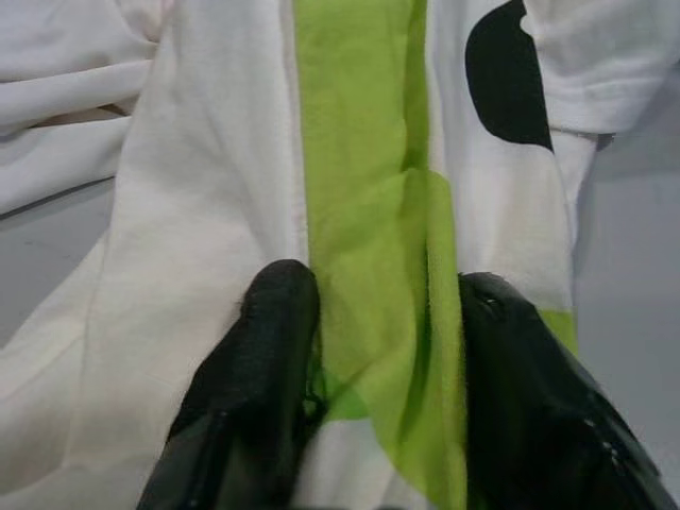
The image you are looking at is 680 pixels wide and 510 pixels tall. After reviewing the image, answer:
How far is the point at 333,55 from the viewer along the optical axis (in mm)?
115

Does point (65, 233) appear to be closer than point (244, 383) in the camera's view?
No

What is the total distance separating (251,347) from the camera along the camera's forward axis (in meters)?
0.067

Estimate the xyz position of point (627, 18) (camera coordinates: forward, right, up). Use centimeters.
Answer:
(12.3, 8.2, 7.0)

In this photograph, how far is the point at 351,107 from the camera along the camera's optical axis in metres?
0.113

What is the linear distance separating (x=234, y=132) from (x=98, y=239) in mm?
53

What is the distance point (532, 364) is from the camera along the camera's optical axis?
0.209 ft

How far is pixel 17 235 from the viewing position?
12.9 centimetres

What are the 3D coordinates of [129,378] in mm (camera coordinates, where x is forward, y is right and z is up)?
(97, -49, -27)

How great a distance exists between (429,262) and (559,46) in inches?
3.55

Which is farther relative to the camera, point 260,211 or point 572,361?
point 260,211

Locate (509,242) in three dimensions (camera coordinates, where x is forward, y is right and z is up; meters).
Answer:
(0.108, 0.042, 0.004)

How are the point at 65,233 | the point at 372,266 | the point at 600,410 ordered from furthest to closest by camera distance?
the point at 65,233
the point at 372,266
the point at 600,410

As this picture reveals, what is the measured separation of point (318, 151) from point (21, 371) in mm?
89

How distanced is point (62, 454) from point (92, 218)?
6.9 cm

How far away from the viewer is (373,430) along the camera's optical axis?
2.97 inches

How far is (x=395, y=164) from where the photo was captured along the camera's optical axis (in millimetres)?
107

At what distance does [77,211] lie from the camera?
5.26 inches

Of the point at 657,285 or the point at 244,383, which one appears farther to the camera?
the point at 657,285

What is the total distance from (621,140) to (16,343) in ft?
0.626

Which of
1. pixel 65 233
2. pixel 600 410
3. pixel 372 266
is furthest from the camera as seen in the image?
pixel 65 233

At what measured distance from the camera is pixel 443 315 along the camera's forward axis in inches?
3.21
